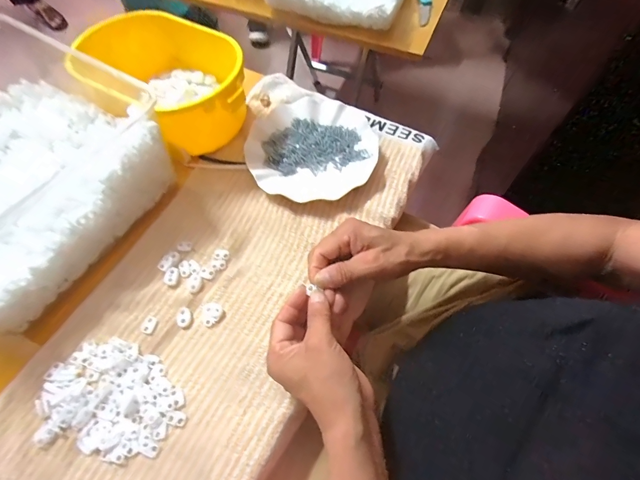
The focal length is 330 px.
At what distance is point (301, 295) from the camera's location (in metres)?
0.341

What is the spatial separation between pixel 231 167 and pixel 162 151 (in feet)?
0.329

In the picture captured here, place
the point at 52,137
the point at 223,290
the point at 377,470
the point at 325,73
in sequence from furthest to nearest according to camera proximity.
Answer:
the point at 325,73, the point at 52,137, the point at 223,290, the point at 377,470

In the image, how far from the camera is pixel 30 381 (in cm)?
34.8

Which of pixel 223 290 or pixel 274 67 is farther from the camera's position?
pixel 274 67

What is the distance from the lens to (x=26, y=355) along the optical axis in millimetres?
418

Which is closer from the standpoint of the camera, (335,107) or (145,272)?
(145,272)

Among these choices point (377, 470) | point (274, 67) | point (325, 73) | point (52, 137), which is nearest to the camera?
point (377, 470)

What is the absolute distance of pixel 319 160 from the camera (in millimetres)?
482

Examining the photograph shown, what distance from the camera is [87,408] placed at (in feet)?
1.099

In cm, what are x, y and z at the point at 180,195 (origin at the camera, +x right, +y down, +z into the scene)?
(-19.6, -6.3, 46.7)

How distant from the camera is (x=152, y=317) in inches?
15.04

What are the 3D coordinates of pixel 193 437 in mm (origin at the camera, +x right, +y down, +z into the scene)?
(-123, 193, 326)

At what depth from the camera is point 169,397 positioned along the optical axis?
0.339 metres

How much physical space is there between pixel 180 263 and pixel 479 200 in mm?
413

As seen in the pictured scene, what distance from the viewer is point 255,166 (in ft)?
1.507

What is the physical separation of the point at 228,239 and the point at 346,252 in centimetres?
16.5

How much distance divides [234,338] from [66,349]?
7.25 inches

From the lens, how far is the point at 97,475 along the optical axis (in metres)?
0.313

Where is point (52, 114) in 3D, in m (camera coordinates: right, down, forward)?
(-0.355, -0.167, 0.443)

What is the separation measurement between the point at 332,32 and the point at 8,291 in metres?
0.683

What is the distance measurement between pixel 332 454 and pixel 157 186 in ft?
1.205
